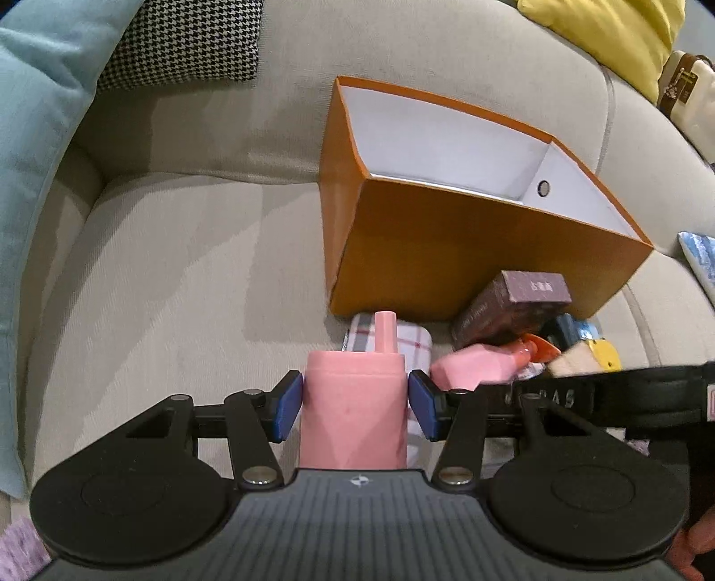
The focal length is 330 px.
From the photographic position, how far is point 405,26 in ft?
0.892

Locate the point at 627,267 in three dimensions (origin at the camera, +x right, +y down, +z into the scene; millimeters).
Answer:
(246, -25, 231)

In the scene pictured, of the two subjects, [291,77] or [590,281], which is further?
[291,77]

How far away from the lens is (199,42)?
0.217 meters

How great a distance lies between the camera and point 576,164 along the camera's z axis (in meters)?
0.301

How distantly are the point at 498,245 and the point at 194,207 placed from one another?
0.894 ft

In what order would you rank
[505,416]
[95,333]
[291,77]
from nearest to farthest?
[505,416], [95,333], [291,77]

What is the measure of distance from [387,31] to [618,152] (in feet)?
1.345

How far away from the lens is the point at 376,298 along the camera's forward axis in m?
0.230

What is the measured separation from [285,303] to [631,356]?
0.374m

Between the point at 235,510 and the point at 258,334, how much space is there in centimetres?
18.1

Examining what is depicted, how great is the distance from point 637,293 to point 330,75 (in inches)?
19.43

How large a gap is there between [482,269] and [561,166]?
234 millimetres

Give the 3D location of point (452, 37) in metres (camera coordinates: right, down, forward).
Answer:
(0.105, -0.295, 0.283)

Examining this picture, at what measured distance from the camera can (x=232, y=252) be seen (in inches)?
10.31

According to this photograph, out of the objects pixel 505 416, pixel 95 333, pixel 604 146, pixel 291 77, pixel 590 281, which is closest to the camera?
pixel 505 416

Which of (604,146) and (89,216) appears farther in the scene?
(604,146)

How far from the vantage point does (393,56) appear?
290mm

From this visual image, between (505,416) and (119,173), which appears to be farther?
(119,173)

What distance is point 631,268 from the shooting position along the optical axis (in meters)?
0.232

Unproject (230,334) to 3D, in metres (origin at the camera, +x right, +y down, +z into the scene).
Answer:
(-0.090, 0.028, 0.218)

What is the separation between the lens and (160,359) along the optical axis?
0.194 meters

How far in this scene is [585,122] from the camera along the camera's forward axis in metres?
0.352
